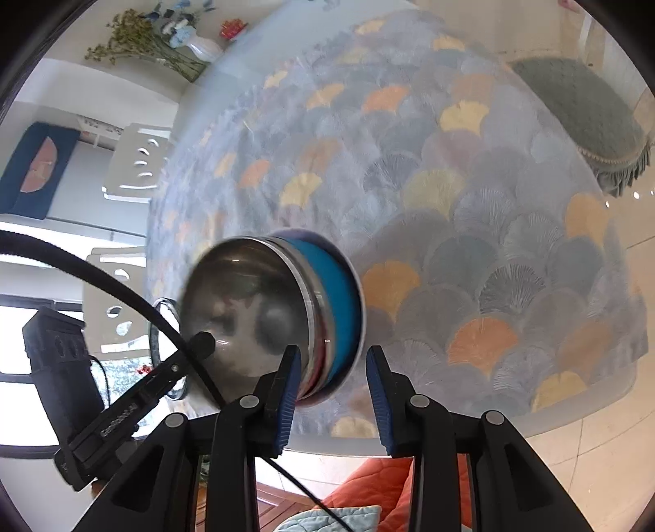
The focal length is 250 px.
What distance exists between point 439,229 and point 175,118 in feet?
3.12

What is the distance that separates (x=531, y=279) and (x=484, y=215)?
6.2 centimetres

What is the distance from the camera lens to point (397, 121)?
8.12 inches

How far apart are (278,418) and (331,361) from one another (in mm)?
76

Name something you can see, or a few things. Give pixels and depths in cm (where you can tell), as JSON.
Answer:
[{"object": "green cushion", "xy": [586, 119]}, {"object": "blue bowl", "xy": [334, 311], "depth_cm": 14.3}, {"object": "tabletop", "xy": [471, 213], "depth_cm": 17.0}]

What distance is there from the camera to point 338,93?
0.25m

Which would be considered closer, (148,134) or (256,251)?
(256,251)

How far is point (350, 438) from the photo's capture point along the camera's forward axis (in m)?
0.22

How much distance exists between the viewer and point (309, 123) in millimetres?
264

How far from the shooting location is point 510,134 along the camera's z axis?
0.485 ft

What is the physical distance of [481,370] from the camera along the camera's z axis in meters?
0.16

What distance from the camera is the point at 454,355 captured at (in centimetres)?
17.1

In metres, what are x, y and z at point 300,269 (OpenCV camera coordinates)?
(-0.016, -0.011, 0.141)

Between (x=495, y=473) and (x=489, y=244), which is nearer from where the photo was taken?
(x=495, y=473)

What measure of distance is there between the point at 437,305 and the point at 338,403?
0.13 meters

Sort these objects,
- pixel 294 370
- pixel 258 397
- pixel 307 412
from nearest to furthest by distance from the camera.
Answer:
pixel 258 397
pixel 294 370
pixel 307 412

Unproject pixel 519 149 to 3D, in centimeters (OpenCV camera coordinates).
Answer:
(16.3, -12.0, 14.5)

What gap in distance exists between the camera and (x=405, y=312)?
0.635ft
